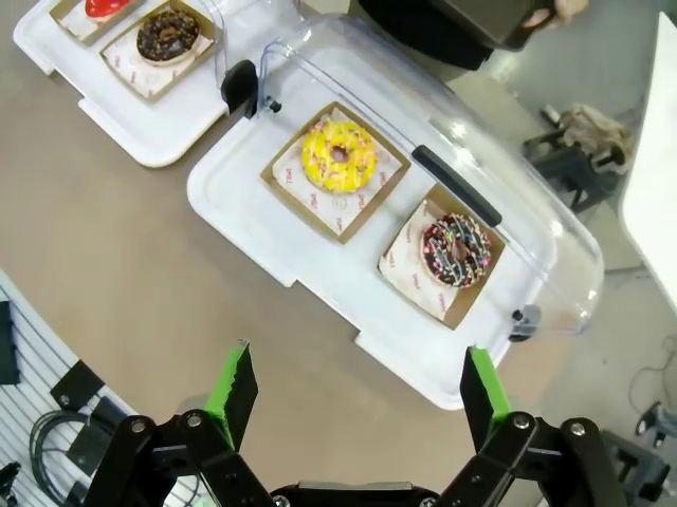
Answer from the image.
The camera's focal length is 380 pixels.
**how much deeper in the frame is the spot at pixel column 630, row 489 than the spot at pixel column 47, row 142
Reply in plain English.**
From the camera, the spot at pixel column 630, row 489 is more distant than the spot at pixel column 47, row 142 by 79.7cm.

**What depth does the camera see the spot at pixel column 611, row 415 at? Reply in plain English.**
The depth of the spot at pixel column 611, row 415 is 155.7cm.

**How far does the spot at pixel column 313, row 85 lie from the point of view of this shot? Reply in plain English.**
The range from the camera to the spot at pixel column 313, row 85 is 49.0cm.

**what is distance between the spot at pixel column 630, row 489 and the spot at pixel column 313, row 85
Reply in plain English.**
Measured point to point, the spot at pixel column 630, row 489 and the spot at pixel column 313, row 85 are 208.4cm apart.

